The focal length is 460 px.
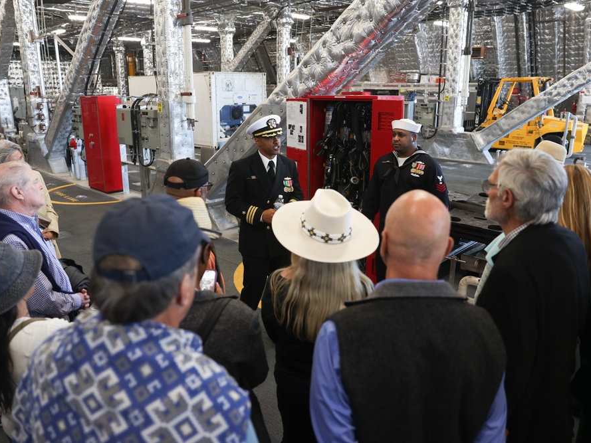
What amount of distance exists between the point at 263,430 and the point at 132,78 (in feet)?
53.5

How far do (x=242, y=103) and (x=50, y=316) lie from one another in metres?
12.5

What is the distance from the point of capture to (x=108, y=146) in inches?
339

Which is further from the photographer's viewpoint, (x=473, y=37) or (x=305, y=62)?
(x=473, y=37)

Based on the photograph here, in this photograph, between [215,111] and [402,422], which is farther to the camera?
[215,111]

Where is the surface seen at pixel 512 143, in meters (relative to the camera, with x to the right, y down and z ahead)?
(6.18, -2.22, 13.38)

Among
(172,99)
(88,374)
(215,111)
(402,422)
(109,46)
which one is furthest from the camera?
(109,46)

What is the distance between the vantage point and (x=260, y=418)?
1668 millimetres

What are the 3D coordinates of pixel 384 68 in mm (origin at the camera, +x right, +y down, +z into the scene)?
(3539, -6119, 18510)

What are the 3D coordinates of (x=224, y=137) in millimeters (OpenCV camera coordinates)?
(-2149, -2546, 13853)

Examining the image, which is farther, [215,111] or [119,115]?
[215,111]

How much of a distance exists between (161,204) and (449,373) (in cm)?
91

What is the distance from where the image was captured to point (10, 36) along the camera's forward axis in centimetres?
1148

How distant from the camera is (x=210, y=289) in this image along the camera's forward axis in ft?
7.13

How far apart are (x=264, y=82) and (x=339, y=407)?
1450 centimetres

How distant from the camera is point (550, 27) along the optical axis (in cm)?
1523

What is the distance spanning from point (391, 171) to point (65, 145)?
30.5ft

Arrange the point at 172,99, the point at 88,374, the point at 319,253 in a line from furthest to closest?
the point at 172,99 → the point at 319,253 → the point at 88,374

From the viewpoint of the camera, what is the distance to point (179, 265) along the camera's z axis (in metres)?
0.98

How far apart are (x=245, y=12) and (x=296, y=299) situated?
16.6m

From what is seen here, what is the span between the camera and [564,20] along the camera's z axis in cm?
1488

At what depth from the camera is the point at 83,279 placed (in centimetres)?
289

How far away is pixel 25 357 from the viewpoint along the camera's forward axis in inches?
66.3
